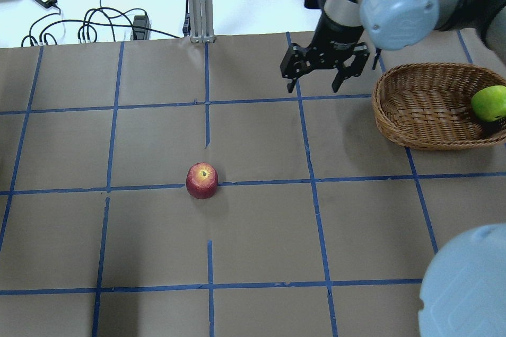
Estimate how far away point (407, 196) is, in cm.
84.3
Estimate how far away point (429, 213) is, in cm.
82.9
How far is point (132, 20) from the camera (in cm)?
118.8
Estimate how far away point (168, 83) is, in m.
1.012
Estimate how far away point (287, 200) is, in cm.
86.1
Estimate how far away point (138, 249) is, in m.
0.828
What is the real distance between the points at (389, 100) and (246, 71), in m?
0.375
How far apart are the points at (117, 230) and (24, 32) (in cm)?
83.1
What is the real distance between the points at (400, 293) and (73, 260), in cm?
69.9
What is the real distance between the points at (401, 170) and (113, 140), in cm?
70.3
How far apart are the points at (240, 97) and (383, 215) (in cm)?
45.7
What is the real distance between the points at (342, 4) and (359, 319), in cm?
57.9
